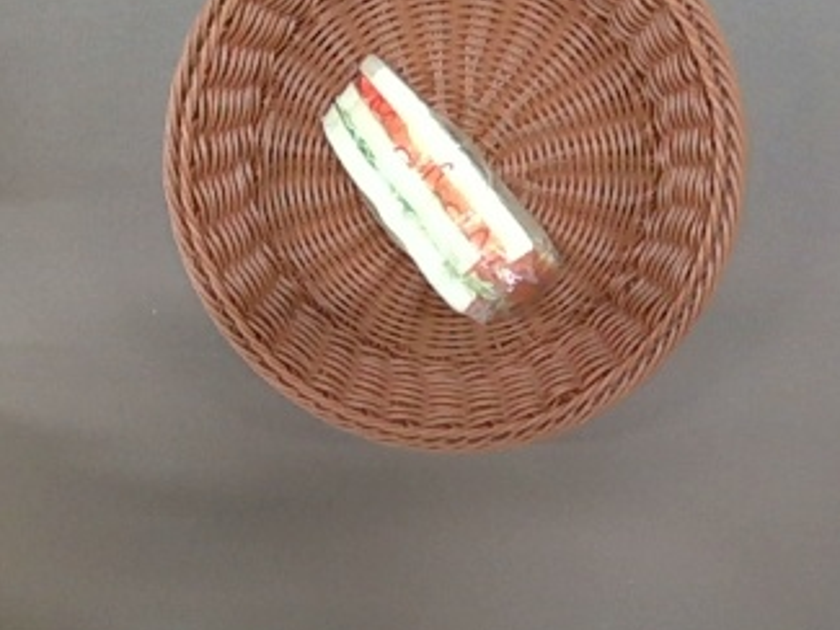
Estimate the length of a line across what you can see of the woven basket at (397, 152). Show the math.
True size: about 28.8 cm
Opposite edges: (166, 152), (743, 152)
Size in the image = 743 - 166 = 577 px
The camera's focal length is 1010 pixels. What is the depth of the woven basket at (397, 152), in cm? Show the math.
Depth = focal length * true size / size in the image = 1010 * 28.8 / 577 = 50.4 cm
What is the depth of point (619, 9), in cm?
50.4
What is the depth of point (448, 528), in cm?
63.1
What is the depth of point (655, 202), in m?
0.545
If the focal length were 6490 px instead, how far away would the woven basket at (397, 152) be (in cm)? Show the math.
Depth = focal length * true size / size in the image = 6490 * 28.8 / 577 = 323.9 cm
